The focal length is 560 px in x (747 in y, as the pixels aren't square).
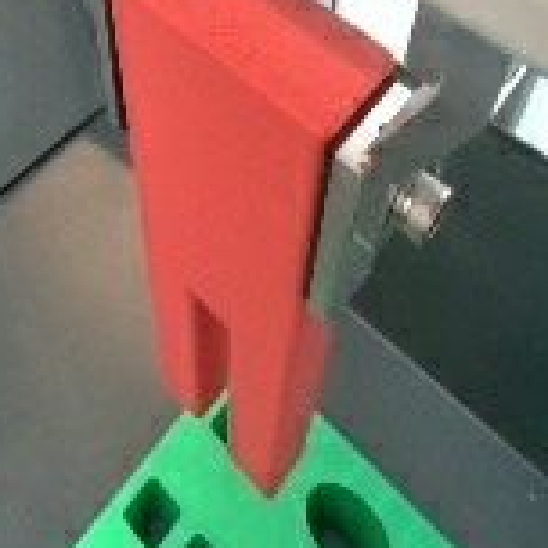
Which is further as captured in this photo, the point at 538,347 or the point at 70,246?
the point at 70,246

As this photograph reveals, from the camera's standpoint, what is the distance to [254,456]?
20.4 cm

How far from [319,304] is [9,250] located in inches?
16.32

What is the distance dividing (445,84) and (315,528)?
32.0 centimetres

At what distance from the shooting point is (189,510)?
32.9 cm

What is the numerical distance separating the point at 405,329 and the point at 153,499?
0.219 m

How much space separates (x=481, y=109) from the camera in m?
0.096

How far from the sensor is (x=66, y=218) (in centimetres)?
49.2

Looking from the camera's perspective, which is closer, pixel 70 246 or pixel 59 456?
pixel 59 456

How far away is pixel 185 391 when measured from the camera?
223mm

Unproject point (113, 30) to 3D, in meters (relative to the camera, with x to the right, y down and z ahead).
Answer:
(-0.039, -0.044, 0.134)

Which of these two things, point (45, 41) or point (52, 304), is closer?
point (52, 304)

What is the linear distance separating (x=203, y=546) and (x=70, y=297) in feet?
0.675

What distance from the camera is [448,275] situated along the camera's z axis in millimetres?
412

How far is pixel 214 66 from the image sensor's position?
4.44 inches

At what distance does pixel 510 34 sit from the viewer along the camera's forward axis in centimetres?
7.5

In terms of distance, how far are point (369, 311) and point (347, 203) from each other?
1.213 feet

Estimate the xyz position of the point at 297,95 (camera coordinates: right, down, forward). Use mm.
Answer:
(4, -25, 107)

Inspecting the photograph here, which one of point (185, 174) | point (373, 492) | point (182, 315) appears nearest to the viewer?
point (185, 174)

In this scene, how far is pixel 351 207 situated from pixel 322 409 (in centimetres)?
33.6

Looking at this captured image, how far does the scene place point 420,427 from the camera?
43.3cm

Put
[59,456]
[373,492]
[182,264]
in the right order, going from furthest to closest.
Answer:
[59,456], [373,492], [182,264]

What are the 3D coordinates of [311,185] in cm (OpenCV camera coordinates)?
(0.7, -1.3, 11.1)
